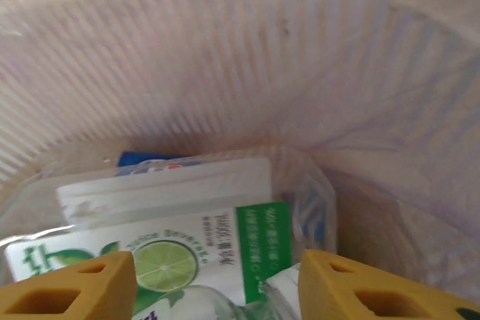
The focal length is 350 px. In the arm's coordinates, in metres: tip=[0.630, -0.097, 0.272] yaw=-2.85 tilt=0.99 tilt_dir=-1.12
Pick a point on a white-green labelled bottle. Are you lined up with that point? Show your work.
White-green labelled bottle: pixel (169, 241)
Where the gripper would land if lowered vertically: (244, 285)
Gap right in the picture ≈ -0.024 m
Gap up in the picture ≈ 0.014 m
Picture right, in the arm's axes = (cos(yaw), sin(yaw)) = (cos(-2.85), sin(-2.85)) = (-0.958, -0.287)
Picture up, in the arm's axes = (-sin(yaw), cos(yaw)) = (0.287, -0.958)
Move = gap right × picture right + gap up × picture up = -0.024 × (-0.958, -0.287) + 0.014 × (0.287, -0.958) = (0.027, -0.007) m
Target = tip + move = (0.630, -0.097) + (0.027, -0.007) = (0.657, -0.104) m
Distance to move = √(0.027² + (-0.007)²) = 0.028 m
Lined up (within 0.02 m)? 0.028 ≥ 0.02, so no
